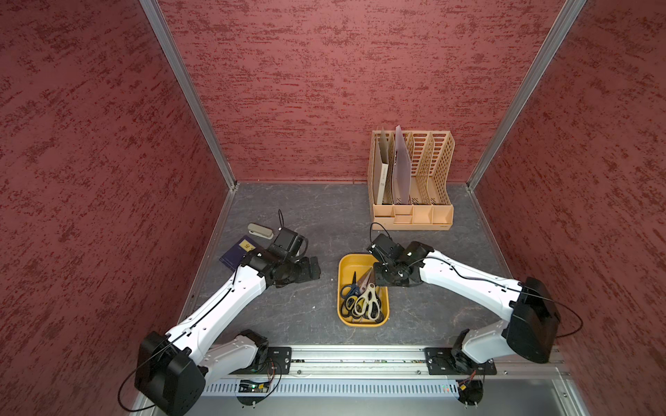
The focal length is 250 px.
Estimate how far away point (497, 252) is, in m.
1.05
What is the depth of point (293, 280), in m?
0.69
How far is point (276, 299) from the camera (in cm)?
87.8
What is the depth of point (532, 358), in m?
0.45
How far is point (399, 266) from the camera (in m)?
0.58
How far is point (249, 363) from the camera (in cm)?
63.1
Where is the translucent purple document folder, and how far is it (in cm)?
(402, 190), 119.1 cm
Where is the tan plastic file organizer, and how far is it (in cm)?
(412, 174), 123.7 cm
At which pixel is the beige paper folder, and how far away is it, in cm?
(381, 161), 87.7 cm
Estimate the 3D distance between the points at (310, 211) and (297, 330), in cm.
49.2
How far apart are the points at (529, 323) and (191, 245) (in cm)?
102.7
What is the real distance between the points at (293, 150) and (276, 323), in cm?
70.5
